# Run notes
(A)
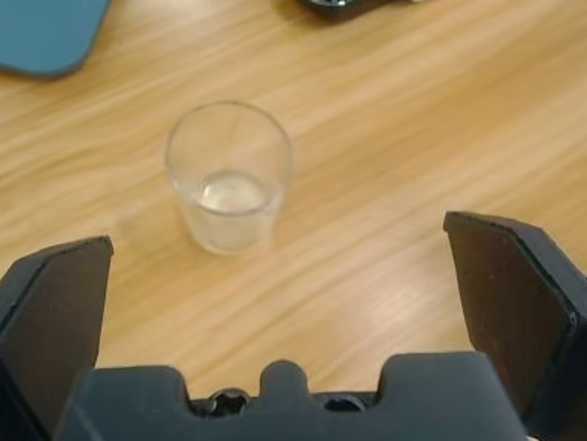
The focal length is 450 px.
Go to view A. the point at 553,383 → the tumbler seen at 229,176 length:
28.4 cm.
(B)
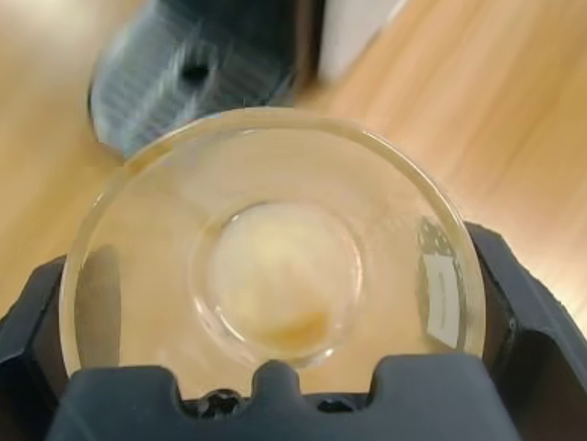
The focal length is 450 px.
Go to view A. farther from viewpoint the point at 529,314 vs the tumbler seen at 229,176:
The tumbler seen at 229,176.
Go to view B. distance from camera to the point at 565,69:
24.7 cm.
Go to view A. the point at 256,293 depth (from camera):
30.9 cm.
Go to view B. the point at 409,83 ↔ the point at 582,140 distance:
9.2 cm.
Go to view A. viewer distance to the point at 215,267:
31.2 cm.
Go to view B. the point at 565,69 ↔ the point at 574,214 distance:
7.8 cm.
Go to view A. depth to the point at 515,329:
9.0 cm.
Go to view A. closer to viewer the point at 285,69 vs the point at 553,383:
The point at 553,383.
